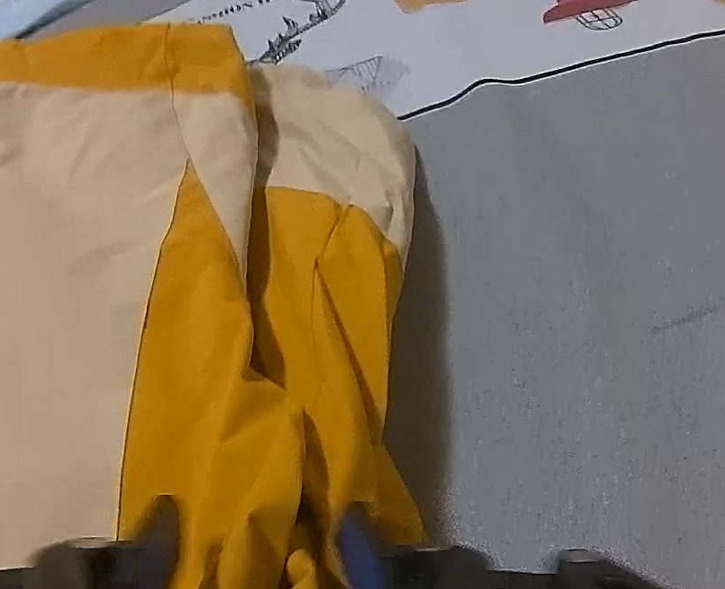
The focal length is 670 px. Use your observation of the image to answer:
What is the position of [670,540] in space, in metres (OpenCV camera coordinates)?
(0.116, 0.085, 0.215)

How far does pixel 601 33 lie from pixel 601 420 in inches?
11.56

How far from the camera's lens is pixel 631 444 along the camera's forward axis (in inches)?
9.57

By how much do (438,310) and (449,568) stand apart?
220 millimetres

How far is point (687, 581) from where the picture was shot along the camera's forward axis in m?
0.204

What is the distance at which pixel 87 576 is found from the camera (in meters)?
0.078

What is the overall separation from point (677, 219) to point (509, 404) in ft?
0.441

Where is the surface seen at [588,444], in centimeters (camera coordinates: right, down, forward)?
(9.0, 5.6, 24.8)

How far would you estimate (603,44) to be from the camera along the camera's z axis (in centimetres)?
41.3

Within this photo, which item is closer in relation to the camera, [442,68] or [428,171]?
[428,171]

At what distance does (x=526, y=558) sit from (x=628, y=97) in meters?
0.280

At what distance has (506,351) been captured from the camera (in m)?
0.283

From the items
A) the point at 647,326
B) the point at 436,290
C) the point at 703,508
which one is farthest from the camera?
the point at 436,290

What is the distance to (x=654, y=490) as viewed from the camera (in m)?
0.229

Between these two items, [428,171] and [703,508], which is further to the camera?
[428,171]

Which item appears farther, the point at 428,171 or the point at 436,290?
the point at 428,171

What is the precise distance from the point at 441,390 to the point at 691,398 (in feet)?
0.350

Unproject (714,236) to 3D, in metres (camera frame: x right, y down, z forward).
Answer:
(0.174, -0.032, 0.296)

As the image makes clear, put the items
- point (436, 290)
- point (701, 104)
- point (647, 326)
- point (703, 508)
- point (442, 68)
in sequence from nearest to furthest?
point (703, 508), point (647, 326), point (436, 290), point (701, 104), point (442, 68)

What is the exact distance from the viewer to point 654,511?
22.4 cm

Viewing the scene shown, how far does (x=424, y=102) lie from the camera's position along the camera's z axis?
1.344 ft

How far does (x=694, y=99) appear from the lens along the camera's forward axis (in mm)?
361

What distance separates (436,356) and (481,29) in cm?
27.8
